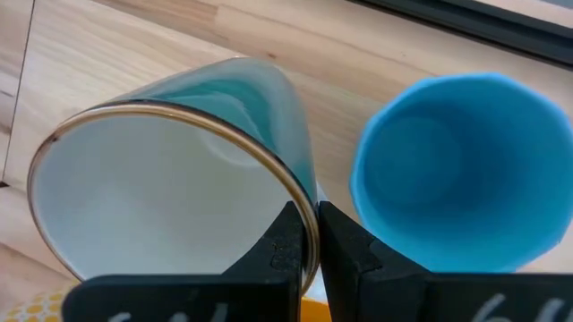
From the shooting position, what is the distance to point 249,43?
27.4cm

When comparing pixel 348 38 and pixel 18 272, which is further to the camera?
pixel 18 272

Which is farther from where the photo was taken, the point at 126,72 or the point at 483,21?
the point at 126,72

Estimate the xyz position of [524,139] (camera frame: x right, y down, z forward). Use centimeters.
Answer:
(10.9, -1.1, 13.1)

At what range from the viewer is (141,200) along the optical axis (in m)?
0.131

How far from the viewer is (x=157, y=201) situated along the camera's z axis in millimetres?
135

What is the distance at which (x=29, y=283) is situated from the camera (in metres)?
0.368

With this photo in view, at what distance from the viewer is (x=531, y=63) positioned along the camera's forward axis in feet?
0.748

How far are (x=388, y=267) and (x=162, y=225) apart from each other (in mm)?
108

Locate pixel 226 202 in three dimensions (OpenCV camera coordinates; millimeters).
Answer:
(-28, 19, 144)

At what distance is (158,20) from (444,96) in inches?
10.91

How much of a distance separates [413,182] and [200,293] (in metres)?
0.202

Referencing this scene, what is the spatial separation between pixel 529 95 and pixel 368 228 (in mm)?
81

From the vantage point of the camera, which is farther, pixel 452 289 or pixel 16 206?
pixel 16 206

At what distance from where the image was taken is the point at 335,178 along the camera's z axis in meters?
0.226

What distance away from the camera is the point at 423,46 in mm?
243

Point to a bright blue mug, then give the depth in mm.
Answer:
(461, 170), 195 mm

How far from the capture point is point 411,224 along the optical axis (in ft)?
0.573
